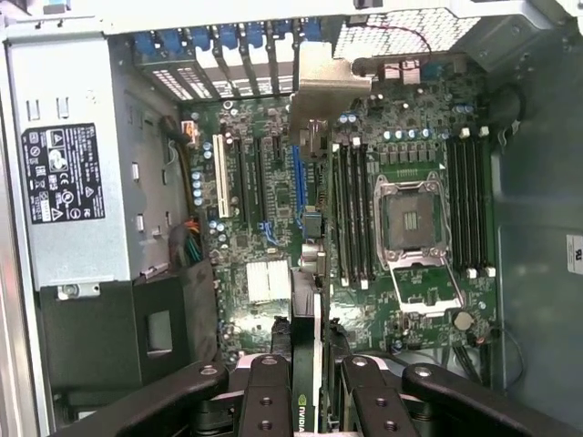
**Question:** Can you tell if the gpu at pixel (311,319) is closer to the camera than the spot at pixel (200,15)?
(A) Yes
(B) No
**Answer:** A

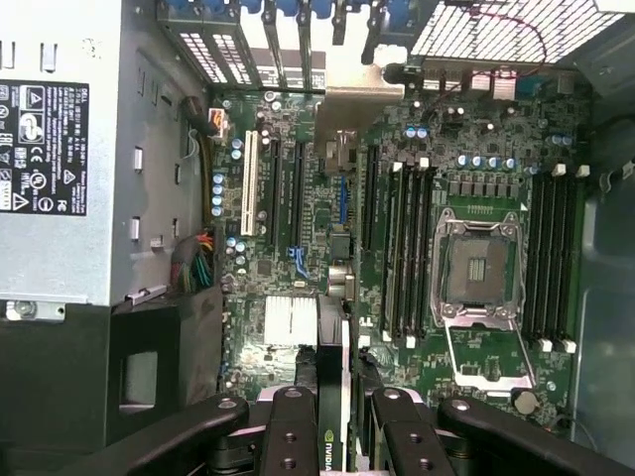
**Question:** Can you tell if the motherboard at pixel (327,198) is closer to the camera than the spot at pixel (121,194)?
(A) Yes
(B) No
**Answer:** B

